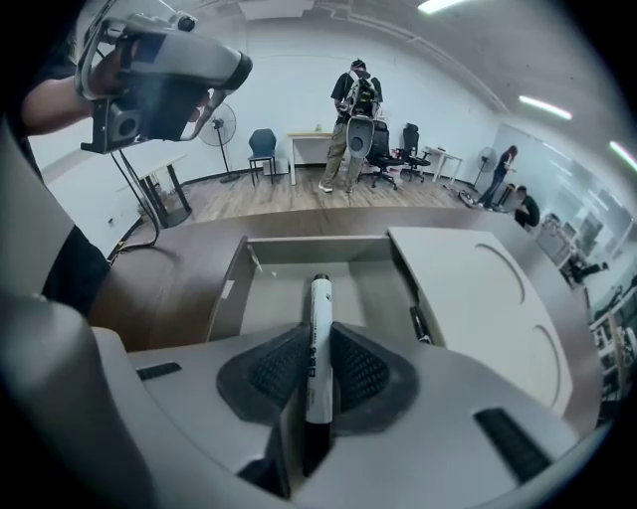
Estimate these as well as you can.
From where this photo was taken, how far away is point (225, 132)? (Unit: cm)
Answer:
200.1 centimetres
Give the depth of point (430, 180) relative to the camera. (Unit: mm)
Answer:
2812 millimetres
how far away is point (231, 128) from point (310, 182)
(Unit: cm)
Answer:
181.0 centimetres
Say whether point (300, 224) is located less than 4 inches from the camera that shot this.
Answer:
nope
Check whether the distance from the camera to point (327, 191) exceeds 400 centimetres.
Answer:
nope
